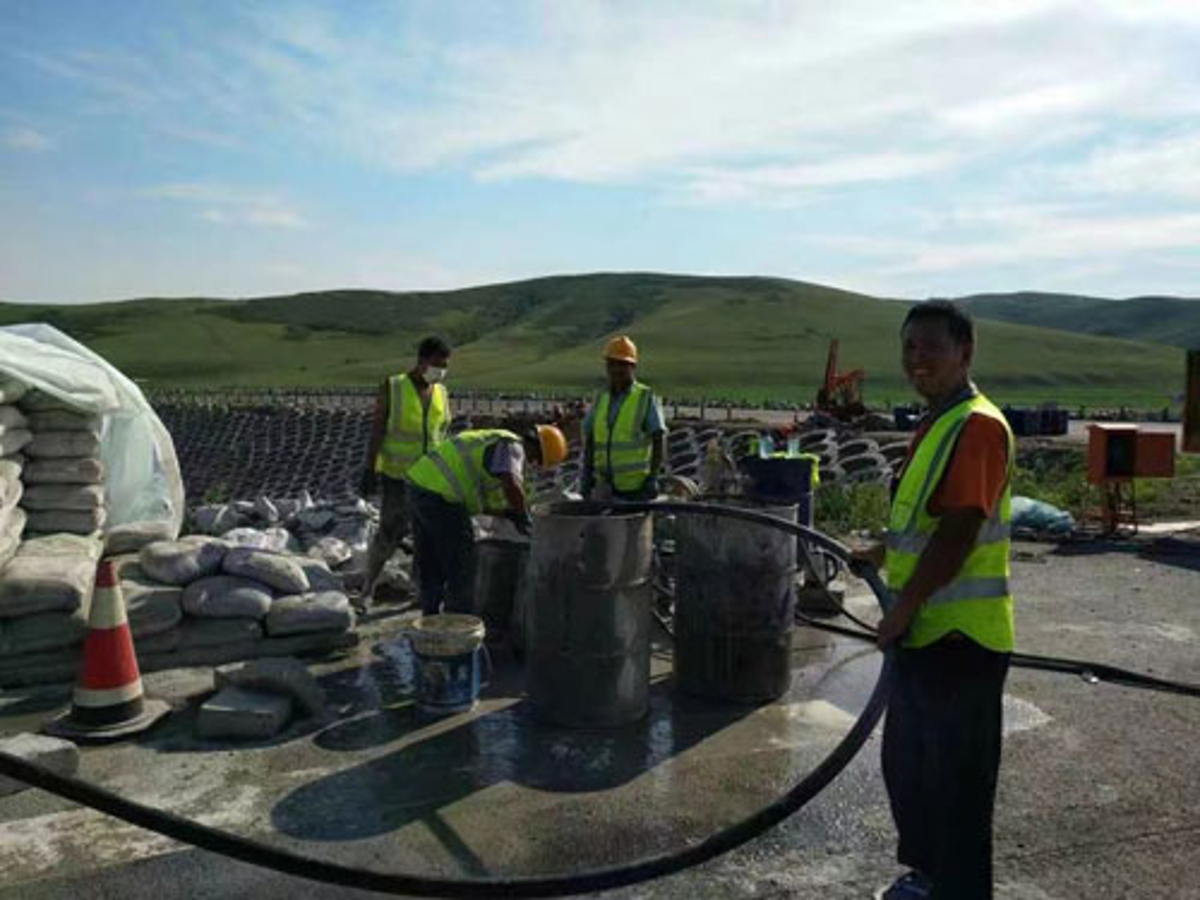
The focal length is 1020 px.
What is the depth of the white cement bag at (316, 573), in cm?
653.7
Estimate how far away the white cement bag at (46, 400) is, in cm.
698.8
